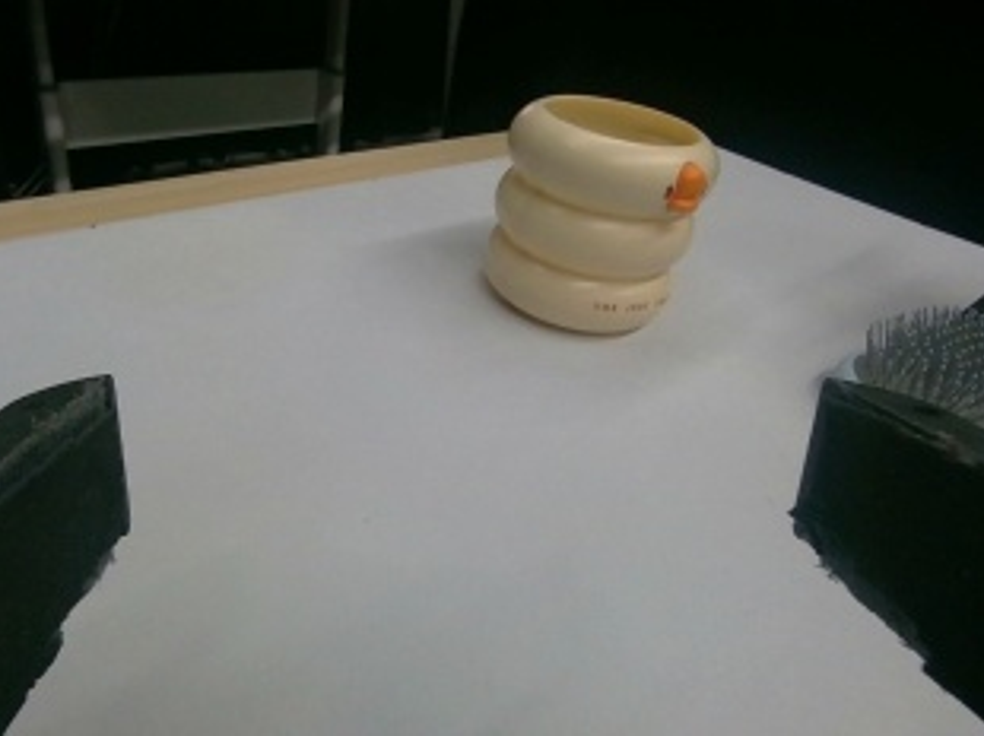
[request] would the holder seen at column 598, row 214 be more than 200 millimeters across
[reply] No
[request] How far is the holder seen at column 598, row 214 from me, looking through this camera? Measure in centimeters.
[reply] Estimated at 31.5 centimeters.
